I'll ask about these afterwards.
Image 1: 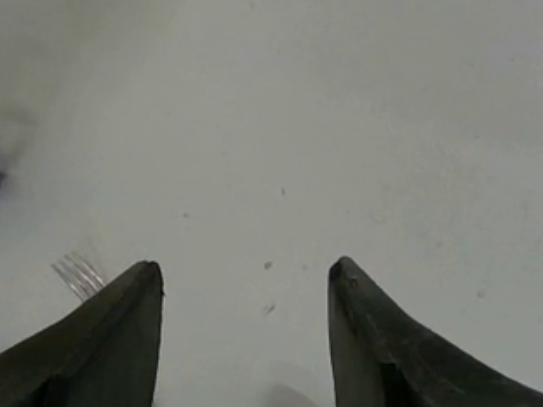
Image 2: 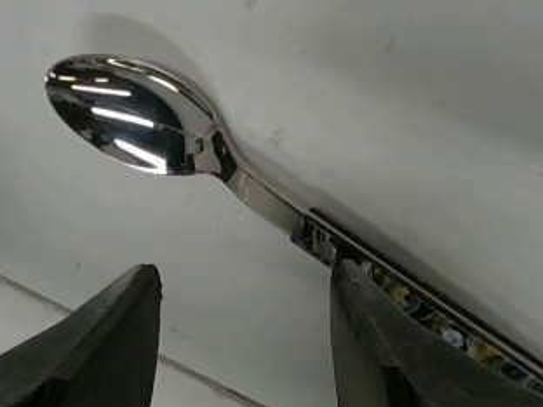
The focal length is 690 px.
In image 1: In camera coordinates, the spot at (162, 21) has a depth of 19.2 in.
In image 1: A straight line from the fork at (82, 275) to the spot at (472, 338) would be 10.8 in long.
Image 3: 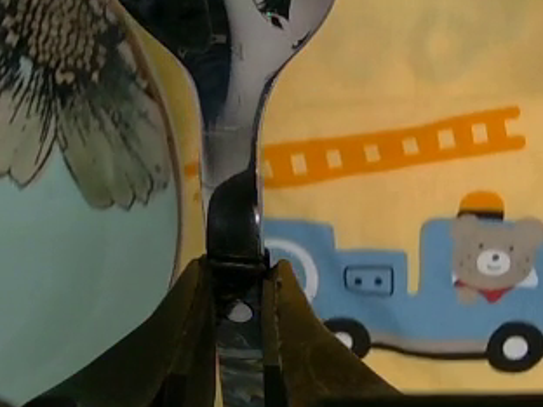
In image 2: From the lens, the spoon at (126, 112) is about 8.8 in away.
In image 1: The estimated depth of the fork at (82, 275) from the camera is 19.5 in.
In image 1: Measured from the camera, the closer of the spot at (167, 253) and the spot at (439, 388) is the spot at (439, 388).
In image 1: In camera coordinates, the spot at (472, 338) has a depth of 14.7 in.
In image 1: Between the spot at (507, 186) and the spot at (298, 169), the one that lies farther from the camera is the spot at (298, 169).
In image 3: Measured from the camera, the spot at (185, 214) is 7.5 in away.
